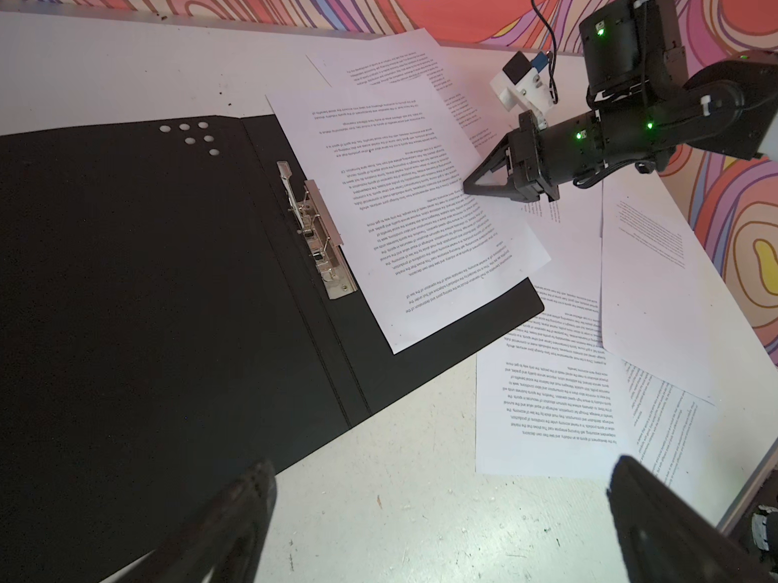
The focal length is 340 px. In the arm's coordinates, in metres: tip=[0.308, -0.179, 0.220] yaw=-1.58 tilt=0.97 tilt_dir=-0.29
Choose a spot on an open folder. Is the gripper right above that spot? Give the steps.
Open folder: at (112, 306)
Spot straight below the gripper: (337, 470)
Offset right in the picture ≈ -0.174 m
Offset up in the picture ≈ 0.103 m
Picture right, in the arm's axes = (cos(yaw), sin(yaw)) = (cos(-1.58), sin(-1.58)) = (-0.009, -1.000)
Picture up, in the arm's axes = (-sin(yaw), cos(yaw)) = (1.000, -0.009)
Move = offset right × picture right + offset up × picture up = -0.174 × (-0.009, -1.000) + 0.103 × (1.000, -0.009) = (0.105, 0.173) m
Goal = tip + move = (0.308, -0.179) + (0.105, 0.173) = (0.413, -0.006) m
Length of the move = √(0.105² + 0.173²) = 0.202 m
Lined up (within 0.02 m)? 0.202 ≥ 0.02, so no
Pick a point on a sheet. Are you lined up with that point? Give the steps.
Sheet: at (413, 212)
Spot straight below the gripper: (337, 470)
Offset right in the picture ≈ 0.054 m
Offset up in the picture ≈ 0.246 m
Picture right, in the arm's axes = (cos(yaw), sin(yaw)) = (cos(-1.58), sin(-1.58)) = (-0.009, -1.000)
Picture up, in the arm's axes = (-sin(yaw), cos(yaw)) = (1.000, -0.009)
Move = offset right × picture right + offset up × picture up = 0.054 × (-0.009, -1.000) + 0.246 × (1.000, -0.009) = (0.246, -0.056) m
Goal = tip + move = (0.308, -0.179) + (0.246, -0.056) = (0.554, -0.235) m
Length of the move = √(0.246² + (-0.056)²) = 0.252 m
Lined up (within 0.02 m)? 0.252 ≥ 0.02, so no
